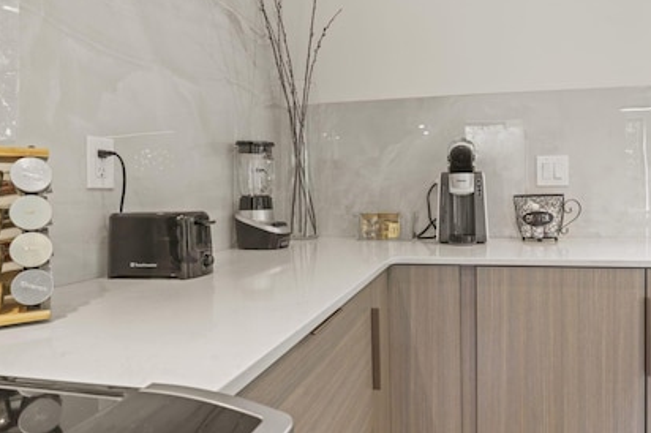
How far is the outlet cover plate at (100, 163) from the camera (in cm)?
123.8
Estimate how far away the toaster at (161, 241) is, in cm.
119.9
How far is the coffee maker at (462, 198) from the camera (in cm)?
190.1
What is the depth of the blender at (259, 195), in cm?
183.2
